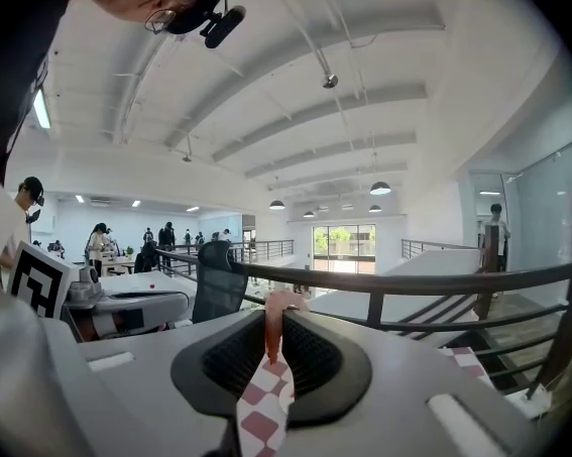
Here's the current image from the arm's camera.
- between point (224, 296) and point (210, 187) which is further from camera
- point (210, 187)
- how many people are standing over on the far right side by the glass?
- there's one person standing there.
- Tell me the depth offset from point (201, 179) to point (357, 187). Roughly is fine.
- approximately 130 cm
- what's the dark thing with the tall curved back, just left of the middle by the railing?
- it's an office chair.
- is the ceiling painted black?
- no, the ceiling is white.
- Along the viewing direction, how far away is the spot at (271, 336)? Roughly is fine.
- approximately 9 cm
- Determine the distance from the spot at (271, 336) to point (210, 187). Roughly is fine.
- approximately 492 cm
